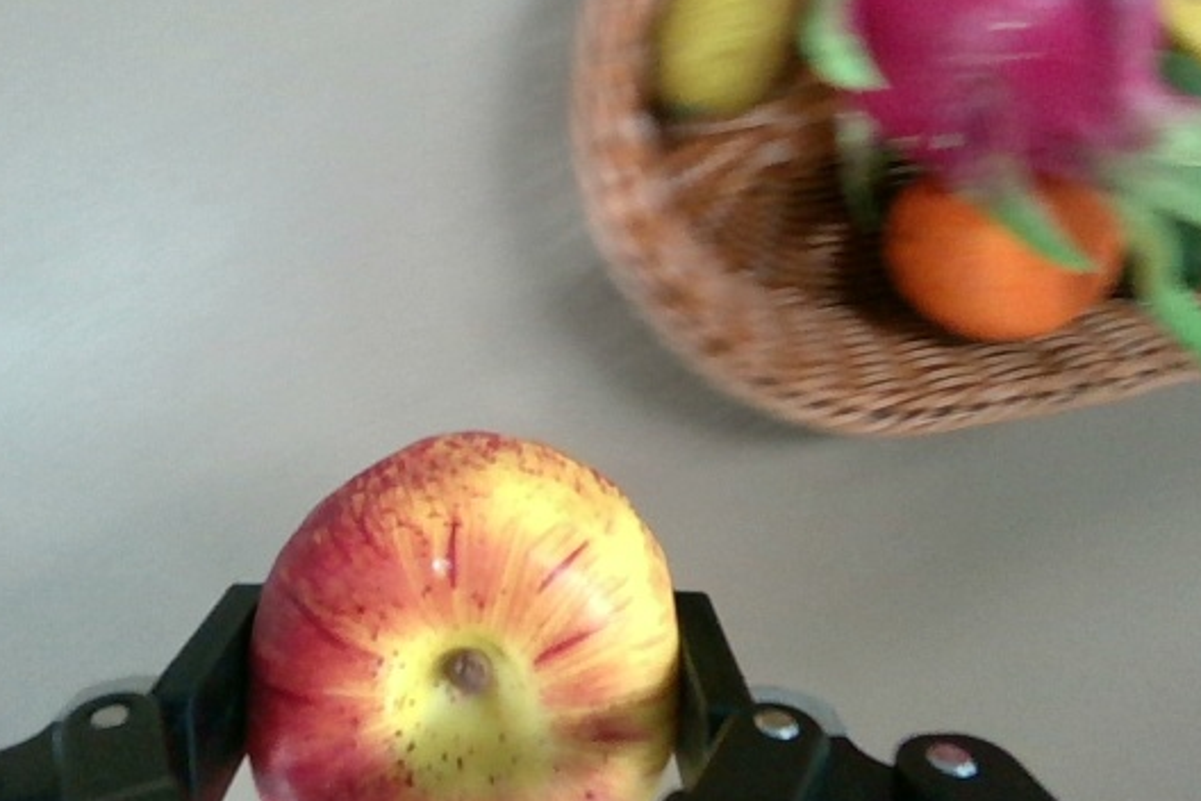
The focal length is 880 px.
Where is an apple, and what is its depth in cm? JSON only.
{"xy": [462, 667], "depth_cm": 12.5}
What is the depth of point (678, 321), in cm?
30.5
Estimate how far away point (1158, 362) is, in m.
0.33
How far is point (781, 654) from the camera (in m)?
0.41
